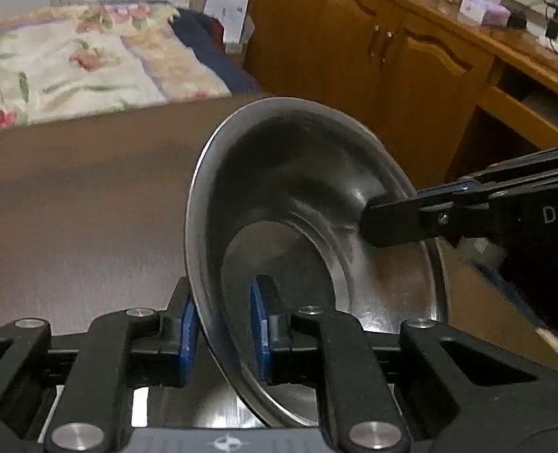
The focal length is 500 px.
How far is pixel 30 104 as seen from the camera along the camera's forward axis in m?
0.924

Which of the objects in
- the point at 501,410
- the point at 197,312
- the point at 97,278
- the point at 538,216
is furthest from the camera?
the point at 97,278

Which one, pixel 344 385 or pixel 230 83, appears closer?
pixel 344 385

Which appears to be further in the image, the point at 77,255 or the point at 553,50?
the point at 553,50

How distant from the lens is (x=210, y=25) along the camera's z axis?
1.440 metres

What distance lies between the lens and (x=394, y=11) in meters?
1.436

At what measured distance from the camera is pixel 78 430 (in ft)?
0.203

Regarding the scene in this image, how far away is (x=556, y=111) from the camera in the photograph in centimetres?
118.1

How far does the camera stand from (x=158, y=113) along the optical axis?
1.542 feet

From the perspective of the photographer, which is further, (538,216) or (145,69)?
(145,69)

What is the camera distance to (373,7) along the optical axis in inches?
59.10

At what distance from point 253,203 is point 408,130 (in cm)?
140.9

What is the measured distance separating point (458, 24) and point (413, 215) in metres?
1.284

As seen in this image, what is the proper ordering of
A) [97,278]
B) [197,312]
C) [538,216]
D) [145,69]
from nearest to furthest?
[197,312]
[538,216]
[97,278]
[145,69]

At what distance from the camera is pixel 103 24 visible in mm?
1277

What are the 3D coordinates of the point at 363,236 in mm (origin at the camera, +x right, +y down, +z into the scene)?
(38, 5, 227)

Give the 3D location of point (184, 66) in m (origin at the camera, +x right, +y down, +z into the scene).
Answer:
(-0.233, -0.399, 1.202)

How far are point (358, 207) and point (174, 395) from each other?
5.42 inches

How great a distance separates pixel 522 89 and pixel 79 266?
1316mm

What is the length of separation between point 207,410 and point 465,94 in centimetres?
129.2

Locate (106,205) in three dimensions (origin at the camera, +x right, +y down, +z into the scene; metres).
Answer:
(-0.127, -0.014, 0.359)

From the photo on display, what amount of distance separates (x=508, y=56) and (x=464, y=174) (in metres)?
0.409

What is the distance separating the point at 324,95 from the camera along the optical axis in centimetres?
179.1
